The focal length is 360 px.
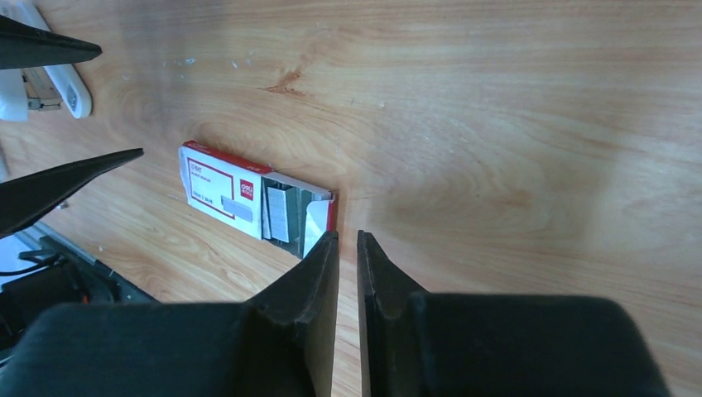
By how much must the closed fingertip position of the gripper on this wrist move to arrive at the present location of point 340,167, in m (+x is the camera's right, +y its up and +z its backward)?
(0.003, 0.031, -0.013)

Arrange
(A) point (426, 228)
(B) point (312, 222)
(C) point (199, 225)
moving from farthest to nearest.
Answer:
(C) point (199, 225), (B) point (312, 222), (A) point (426, 228)

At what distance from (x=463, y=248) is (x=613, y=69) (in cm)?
7.5

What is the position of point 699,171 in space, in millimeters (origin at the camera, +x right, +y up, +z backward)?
(94, 7, -94)

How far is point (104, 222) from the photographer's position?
0.347 metres

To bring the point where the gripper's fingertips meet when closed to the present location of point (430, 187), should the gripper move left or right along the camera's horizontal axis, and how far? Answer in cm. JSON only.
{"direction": "right", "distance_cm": 3.8}

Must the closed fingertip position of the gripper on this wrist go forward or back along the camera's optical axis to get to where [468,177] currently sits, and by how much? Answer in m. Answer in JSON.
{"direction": "back", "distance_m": 0.019}

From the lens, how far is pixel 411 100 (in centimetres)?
13.3

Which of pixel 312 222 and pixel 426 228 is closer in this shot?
pixel 426 228

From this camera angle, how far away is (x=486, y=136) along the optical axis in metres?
0.122

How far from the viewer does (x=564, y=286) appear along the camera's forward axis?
0.122 meters

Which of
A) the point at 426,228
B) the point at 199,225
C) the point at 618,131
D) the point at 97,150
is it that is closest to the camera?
the point at 618,131

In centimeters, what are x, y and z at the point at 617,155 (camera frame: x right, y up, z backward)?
(7.9, 1.2, -10.3)

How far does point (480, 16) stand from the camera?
112 mm

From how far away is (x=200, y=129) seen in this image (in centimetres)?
21.4

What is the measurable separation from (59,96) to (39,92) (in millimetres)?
12

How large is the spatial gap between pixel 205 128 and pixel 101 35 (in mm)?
120

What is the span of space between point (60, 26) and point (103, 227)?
0.600 feet

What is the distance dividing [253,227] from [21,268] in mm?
455

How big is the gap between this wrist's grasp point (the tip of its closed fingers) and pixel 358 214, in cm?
2.1

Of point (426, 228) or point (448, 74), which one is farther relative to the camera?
point (426, 228)

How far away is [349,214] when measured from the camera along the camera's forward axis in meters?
0.167

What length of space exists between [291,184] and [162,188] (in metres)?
0.141

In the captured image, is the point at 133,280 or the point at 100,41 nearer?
the point at 100,41

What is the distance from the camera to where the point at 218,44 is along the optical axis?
18.3 cm

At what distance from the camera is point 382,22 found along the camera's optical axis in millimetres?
131

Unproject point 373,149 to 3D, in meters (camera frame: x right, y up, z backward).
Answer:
(0.011, 0.020, -0.149)
